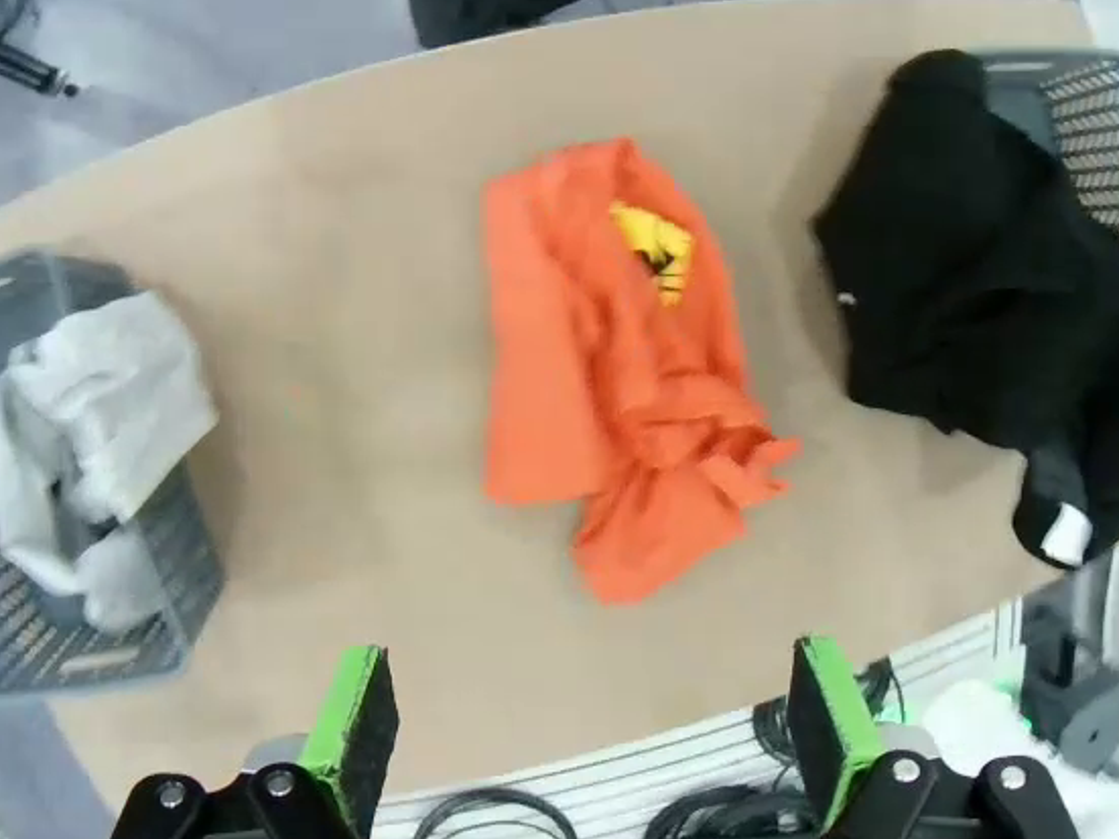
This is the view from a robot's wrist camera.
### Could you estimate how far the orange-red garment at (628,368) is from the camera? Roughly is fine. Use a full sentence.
From where the picture was taken, the orange-red garment at (628,368) is about 49 cm away.

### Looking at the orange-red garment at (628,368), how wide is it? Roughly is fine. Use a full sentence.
The orange-red garment at (628,368) is approximately 19 cm in width.

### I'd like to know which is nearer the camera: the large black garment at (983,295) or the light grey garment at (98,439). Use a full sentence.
Comparing how far the large black garment at (983,295) and the light grey garment at (98,439) are from the camera, the nearer is the light grey garment.

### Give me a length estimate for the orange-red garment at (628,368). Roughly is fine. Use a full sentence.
In real life, the orange-red garment at (628,368) is about 32 cm long.

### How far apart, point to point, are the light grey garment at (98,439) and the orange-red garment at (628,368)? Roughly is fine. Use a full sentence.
The light grey garment at (98,439) and the orange-red garment at (628,368) are 35 cm apart.

